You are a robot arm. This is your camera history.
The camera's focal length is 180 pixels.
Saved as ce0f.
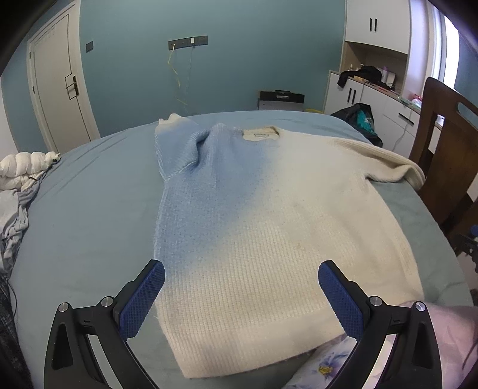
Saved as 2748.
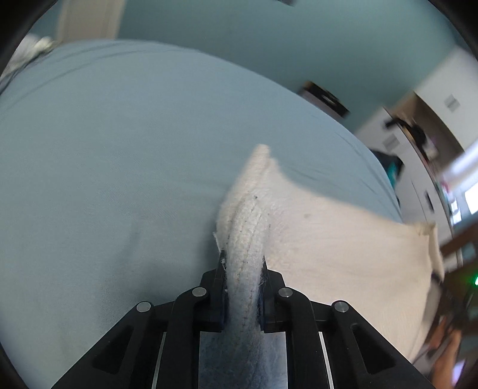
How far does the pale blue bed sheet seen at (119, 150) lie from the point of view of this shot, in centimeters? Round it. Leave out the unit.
21
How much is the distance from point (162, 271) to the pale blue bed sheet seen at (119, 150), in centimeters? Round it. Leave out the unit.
18
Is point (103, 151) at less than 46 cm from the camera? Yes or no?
Yes
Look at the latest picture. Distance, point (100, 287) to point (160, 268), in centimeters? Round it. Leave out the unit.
7
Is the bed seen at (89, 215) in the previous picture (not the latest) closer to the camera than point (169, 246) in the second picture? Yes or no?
No
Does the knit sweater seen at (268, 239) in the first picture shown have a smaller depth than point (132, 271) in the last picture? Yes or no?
No
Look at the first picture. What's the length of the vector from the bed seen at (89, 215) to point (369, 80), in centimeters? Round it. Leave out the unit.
210
